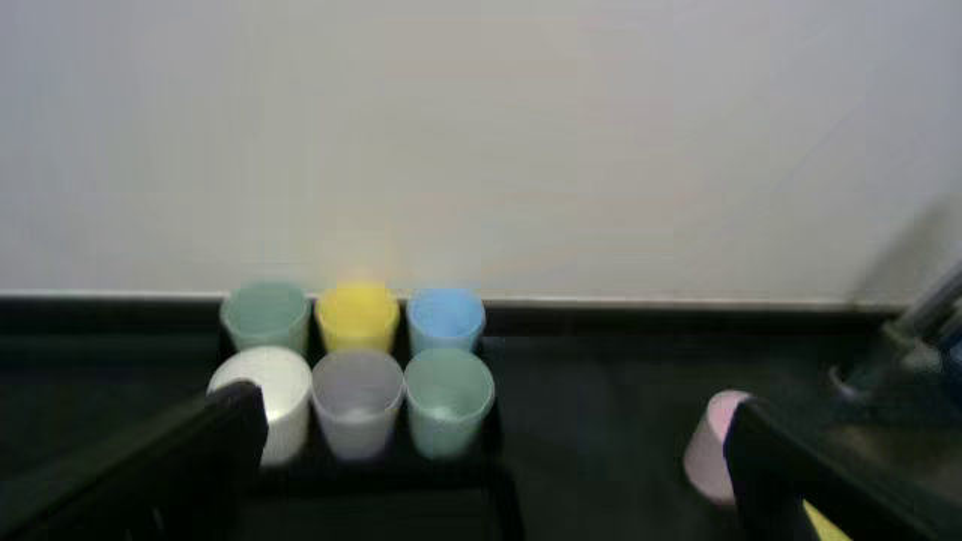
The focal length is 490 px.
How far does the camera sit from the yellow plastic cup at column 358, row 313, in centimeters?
roughly 49.9 cm
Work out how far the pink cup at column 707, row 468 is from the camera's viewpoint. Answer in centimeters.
roughly 45.6 cm
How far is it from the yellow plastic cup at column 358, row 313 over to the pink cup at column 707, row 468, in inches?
roughly 14.6 in
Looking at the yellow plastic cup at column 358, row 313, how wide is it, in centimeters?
roughly 8.0 cm
